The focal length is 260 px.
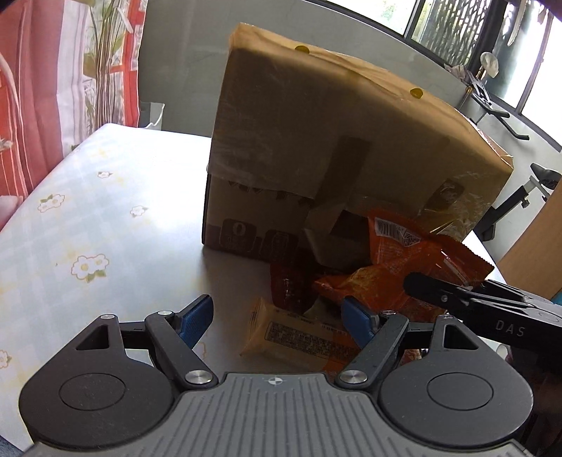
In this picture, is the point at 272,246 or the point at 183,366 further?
the point at 272,246

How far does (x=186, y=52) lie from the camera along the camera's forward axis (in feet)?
3.50

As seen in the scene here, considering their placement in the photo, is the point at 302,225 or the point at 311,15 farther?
the point at 311,15

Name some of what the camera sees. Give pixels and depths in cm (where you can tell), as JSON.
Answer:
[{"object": "table", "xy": [87, 218], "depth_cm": 26.8}, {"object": "tan wrapped bar", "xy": [299, 337], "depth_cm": 21.1}, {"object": "red patterned curtain", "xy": [42, 88]}, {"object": "dark red packet", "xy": [289, 285], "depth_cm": 26.3}, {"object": "brown cardboard box", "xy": [330, 140], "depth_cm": 19.2}, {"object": "orange packet", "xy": [397, 260], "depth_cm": 19.4}]

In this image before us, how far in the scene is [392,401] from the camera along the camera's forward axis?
0.05 meters

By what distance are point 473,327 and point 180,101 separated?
154.3cm

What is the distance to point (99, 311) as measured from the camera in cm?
19.9

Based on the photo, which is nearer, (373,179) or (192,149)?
(373,179)

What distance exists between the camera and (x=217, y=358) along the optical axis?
20.5 centimetres

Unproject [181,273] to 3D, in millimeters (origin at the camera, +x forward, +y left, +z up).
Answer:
(257, 97, -36)

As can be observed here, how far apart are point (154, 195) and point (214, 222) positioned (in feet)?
0.43

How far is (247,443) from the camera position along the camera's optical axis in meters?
0.04

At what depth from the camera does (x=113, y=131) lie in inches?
17.34

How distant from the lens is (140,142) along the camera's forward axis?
1.402 ft

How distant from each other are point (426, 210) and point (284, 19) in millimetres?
1370

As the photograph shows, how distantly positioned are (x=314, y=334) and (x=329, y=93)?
0.19m

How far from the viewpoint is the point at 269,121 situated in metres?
0.19

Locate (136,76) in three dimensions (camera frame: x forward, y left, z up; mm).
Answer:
(591, 413, 479)
